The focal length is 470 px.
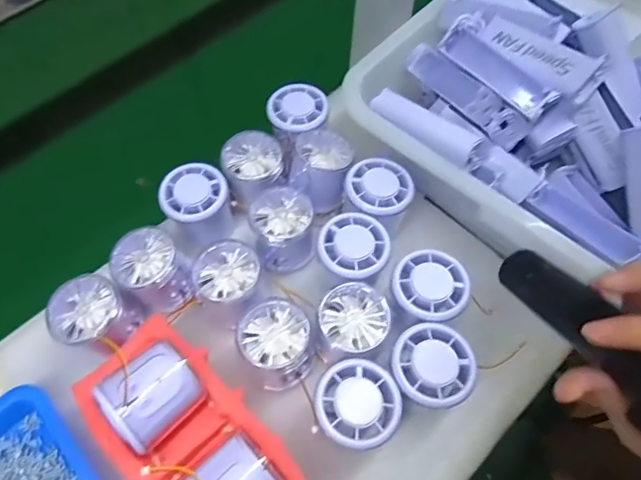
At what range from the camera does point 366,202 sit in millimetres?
389

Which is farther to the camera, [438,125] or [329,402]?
[438,125]

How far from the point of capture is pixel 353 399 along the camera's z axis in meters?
0.319

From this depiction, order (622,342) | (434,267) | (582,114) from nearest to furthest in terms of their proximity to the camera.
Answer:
(622,342) → (434,267) → (582,114)

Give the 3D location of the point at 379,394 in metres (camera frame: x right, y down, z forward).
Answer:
(0.039, 0.105, 0.319)

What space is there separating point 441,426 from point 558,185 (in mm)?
231

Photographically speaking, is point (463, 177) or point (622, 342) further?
point (463, 177)

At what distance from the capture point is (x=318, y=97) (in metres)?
0.444

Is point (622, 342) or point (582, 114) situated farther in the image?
point (582, 114)

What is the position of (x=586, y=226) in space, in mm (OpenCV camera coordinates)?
(221, -11, 407)

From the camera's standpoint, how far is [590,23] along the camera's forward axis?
426mm

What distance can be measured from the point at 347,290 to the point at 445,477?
0.508 feet

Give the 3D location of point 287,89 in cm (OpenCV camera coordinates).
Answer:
(-3.2, -14.4, 44.5)

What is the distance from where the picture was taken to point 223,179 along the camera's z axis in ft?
1.311

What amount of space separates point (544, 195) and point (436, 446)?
0.769ft

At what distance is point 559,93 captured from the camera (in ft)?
1.231

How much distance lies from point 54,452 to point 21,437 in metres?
0.030

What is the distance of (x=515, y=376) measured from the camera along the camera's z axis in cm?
37.9

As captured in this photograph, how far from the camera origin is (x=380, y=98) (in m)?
0.409

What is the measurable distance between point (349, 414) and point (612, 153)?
0.985 feet

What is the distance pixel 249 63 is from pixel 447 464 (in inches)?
24.79

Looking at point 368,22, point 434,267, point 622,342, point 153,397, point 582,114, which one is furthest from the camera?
point 368,22

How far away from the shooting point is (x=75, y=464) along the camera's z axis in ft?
1.064
